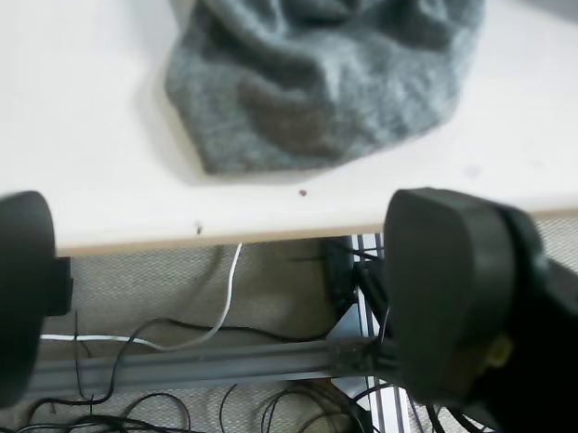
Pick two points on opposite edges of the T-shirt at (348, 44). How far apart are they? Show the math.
Actual size: about 8.8 cm
Edges: (176, 44), (474, 44)
Size in the image = 474 - 176 = 298 px
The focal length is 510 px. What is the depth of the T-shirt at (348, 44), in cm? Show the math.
Distance from the camera = focal length * actual size / size in the image = 510 * 8.8 / 298 = 15.1 cm
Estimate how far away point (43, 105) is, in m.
0.167
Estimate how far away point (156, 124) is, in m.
0.163
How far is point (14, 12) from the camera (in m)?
0.172
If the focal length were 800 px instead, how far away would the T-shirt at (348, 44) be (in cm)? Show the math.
Distance from the camera = focal length * actual size / size in the image = 800 * 8.8 / 298 = 23.6 cm
